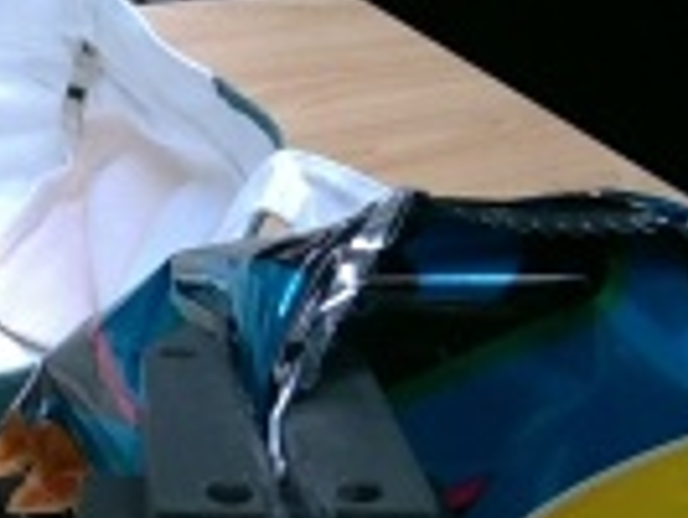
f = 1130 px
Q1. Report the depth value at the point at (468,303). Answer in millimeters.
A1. I'd say 121 mm.

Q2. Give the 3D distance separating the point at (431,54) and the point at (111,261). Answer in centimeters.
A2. Estimated: 37.4 cm.

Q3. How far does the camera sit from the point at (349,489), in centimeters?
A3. Close to 8.4 cm.

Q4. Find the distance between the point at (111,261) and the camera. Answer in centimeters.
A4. Approximately 36.4 cm.

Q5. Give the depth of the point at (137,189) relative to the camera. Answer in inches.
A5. Approximately 14.4 in.

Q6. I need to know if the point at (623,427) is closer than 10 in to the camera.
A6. Yes.

